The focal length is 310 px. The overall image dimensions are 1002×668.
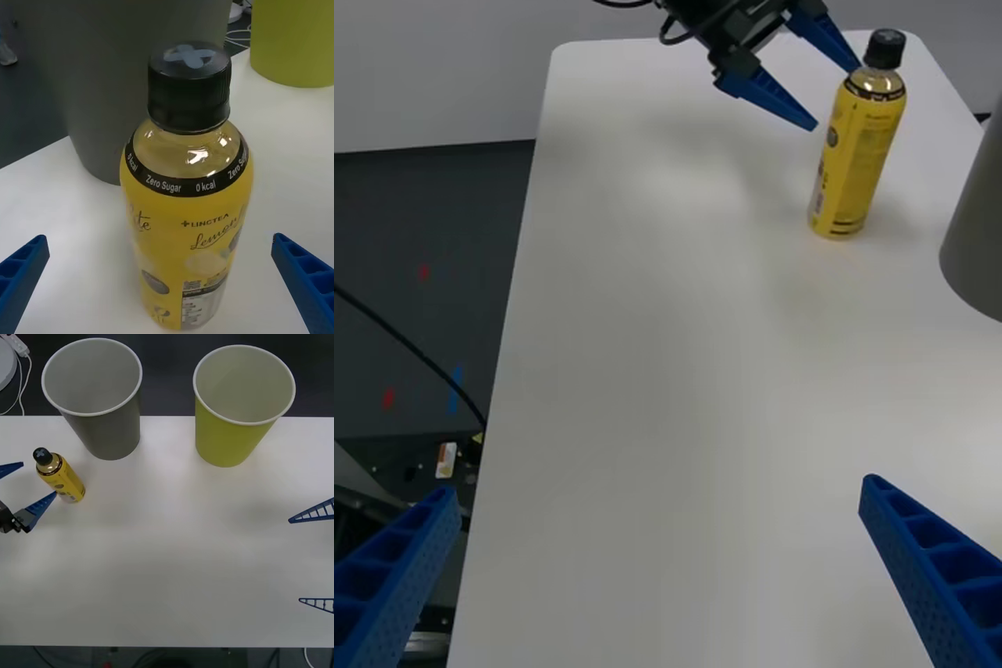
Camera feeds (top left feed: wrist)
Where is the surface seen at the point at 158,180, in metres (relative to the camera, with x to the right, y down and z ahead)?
(-0.003, 0.005, 0.123)

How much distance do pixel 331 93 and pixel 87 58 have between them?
0.381 metres

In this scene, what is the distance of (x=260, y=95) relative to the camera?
44.9 cm

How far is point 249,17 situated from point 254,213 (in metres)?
2.712

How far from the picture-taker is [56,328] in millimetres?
240

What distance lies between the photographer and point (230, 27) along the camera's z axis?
2.469 meters

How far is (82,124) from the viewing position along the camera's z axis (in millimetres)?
275

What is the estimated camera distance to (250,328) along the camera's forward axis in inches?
9.29

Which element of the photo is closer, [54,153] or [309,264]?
[309,264]

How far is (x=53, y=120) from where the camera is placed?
1.692 meters

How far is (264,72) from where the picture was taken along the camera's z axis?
478 mm

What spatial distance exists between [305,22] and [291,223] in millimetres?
264

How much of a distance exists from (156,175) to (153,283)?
3.50 inches

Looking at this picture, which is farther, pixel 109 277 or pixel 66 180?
pixel 66 180

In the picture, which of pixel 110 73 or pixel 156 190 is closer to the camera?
pixel 156 190

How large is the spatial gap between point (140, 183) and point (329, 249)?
0.228 metres

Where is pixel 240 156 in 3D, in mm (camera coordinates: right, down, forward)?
(30, -4, 128)

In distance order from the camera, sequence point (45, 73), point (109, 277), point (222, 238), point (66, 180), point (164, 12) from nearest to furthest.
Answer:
point (222, 238)
point (164, 12)
point (45, 73)
point (109, 277)
point (66, 180)

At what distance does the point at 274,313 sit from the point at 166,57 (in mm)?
220

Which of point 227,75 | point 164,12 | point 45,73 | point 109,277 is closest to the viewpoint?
point 227,75

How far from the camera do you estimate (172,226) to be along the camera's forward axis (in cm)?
13.0

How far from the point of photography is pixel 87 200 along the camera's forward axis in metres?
0.325

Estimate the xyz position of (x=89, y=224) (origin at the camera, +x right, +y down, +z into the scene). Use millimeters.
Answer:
(-77, 57, 304)
